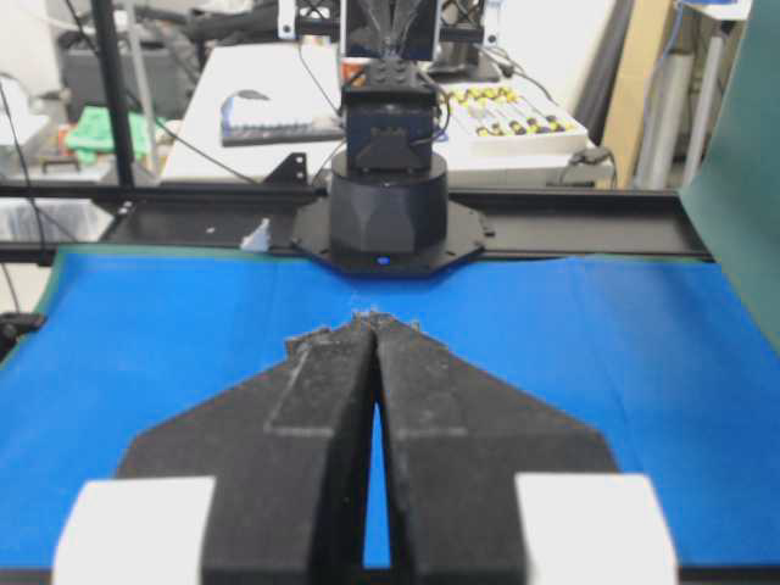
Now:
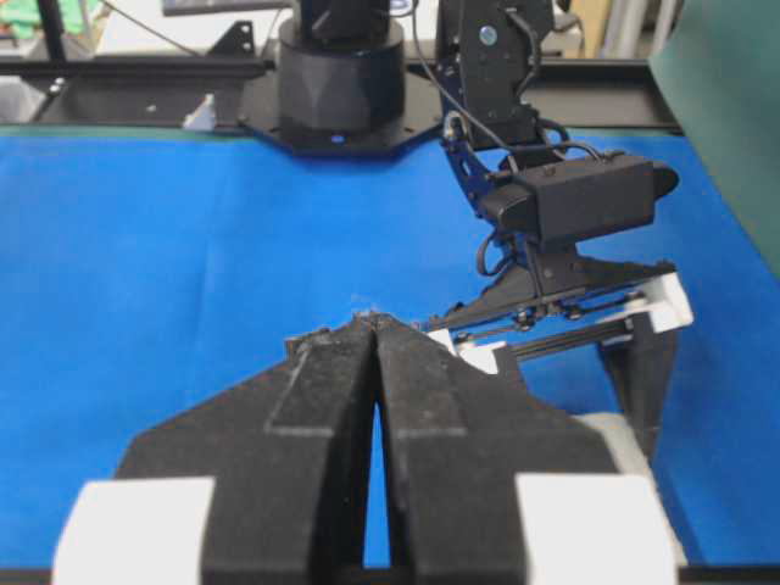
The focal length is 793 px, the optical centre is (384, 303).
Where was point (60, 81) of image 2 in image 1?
[128, 204]
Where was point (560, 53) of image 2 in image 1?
[592, 184]
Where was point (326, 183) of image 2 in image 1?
[371, 301]
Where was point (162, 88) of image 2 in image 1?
[221, 212]
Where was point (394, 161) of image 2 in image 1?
[436, 282]
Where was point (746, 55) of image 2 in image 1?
[769, 188]
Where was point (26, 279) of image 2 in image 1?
[91, 385]
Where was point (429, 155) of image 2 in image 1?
[468, 276]
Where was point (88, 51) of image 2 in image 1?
[154, 178]
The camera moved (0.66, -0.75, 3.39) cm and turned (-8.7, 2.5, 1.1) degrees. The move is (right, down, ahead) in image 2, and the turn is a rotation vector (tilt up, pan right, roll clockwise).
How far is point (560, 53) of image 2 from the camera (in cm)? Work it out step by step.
Match in image 1: (592, 184)
Lens distortion: small
With the camera's turn undone = (592, 184) rotated by (8.7, -2.5, -1.1) degrees = (558, 55)
Shift in x = 558 - 560 = -2 px, too small to triangulate
Depth by eye ≈ 108.3 cm
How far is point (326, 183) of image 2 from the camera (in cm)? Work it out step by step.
Match in image 1: (371, 301)
Lens distortion: small
With the camera's turn undone = (371, 301) rotated by (8.7, -2.5, -1.1) degrees = (335, 180)
Shift in x = 335 - 326 = 9 px, too small to triangulate
Depth by eye ≈ 71.5 cm
